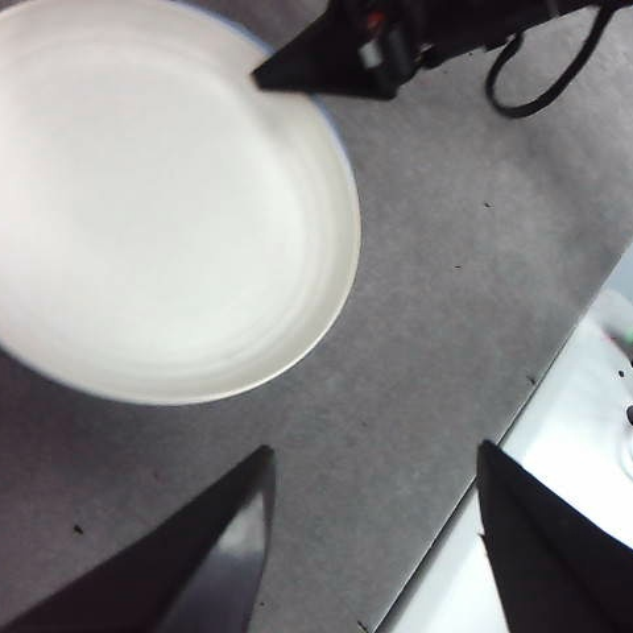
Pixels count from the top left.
Operator: Looking down the gripper's axis, how far ahead of the tips is the white plate near [131, 199]?
Robot: around 0.200 meters
Operator: Right or left: which way to slide the gripper toward the white plate near [131, 199]?
Robot: left
